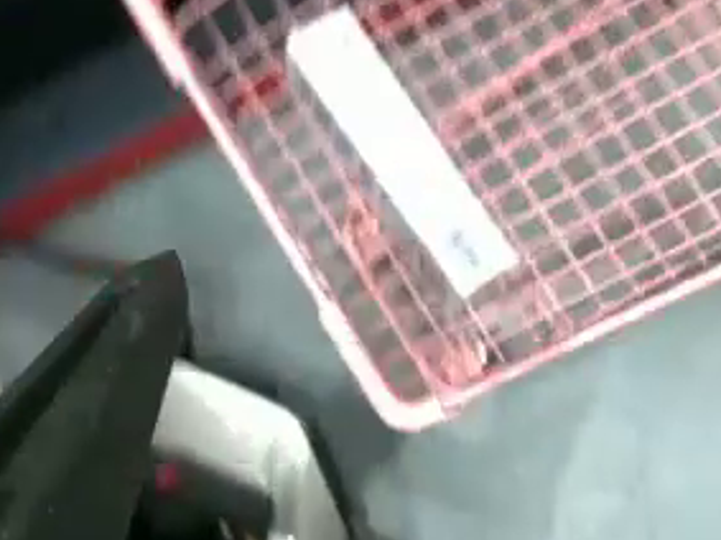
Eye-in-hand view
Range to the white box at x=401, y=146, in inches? Depth: 20.8 inches.
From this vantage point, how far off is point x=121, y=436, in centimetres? 10.4 centimetres or so.
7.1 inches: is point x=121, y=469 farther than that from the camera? No.
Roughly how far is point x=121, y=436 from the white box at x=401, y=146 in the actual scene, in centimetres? Approximately 43.8 centimetres.
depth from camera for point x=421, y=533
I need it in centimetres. About 110.8 centimetres from the camera.
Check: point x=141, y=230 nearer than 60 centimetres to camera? No.
